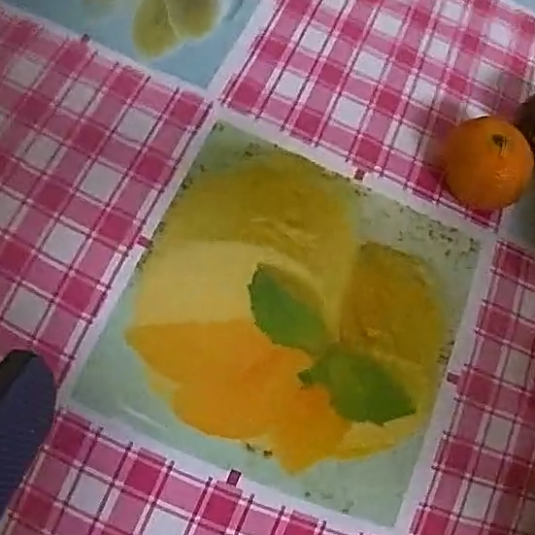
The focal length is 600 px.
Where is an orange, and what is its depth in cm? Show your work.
Location: (489, 160)
Edges: (487, 117), (487, 210)
Apparent size = 210 − 117 = 93 px
Physical size ≈ 3.6 cm
Depth = focal length × physical size ÷ apparent size = 600 × 3.6 ÷ 93 = 23.2 cm
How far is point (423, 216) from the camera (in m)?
0.229
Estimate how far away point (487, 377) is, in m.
0.206
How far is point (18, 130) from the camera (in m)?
0.208
